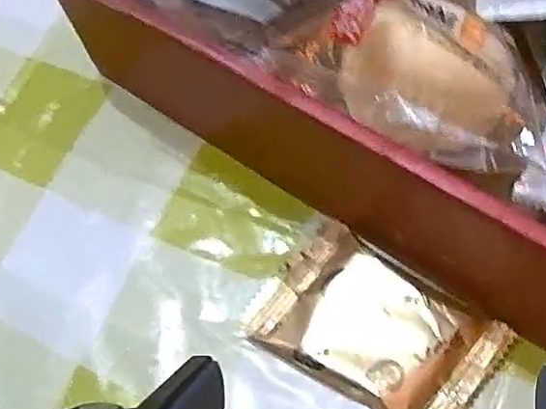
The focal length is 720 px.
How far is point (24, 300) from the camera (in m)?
0.253
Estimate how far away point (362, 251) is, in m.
0.245
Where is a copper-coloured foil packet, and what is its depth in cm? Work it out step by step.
Position in the image: (384, 339)
Endpoints: (284, 267), (473, 399)
Apparent size = sqrt((473 - 284)^2 + (399 - 267)^2) = 231 px
Physical size ≈ 7.8 cm
Distance from the camera = focal length * physical size / apparent size = 720 * 7.8 / 231 = 24.3 cm
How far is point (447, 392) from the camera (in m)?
0.225
